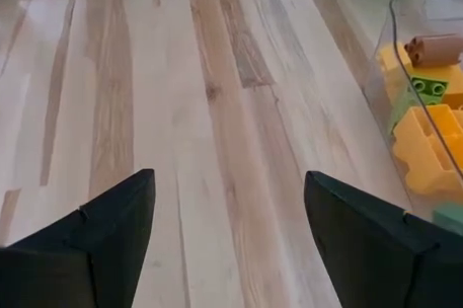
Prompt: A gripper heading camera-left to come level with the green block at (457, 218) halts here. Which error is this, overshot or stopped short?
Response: overshot

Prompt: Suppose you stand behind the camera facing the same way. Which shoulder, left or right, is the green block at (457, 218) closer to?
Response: right

